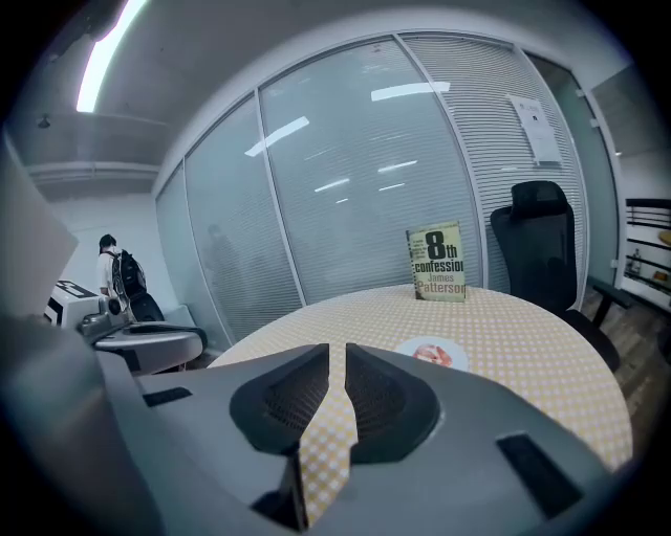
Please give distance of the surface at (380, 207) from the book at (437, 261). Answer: Going straight from the surface at (380, 207) to the book at (437, 261) covers 43.4 centimeters.
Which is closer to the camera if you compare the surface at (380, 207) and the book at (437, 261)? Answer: Measured from the camera, the closer of the surface at (380, 207) and the book at (437, 261) is the book at (437, 261).
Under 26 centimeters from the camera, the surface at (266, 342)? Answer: no
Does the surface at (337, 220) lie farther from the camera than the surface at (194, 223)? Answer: no
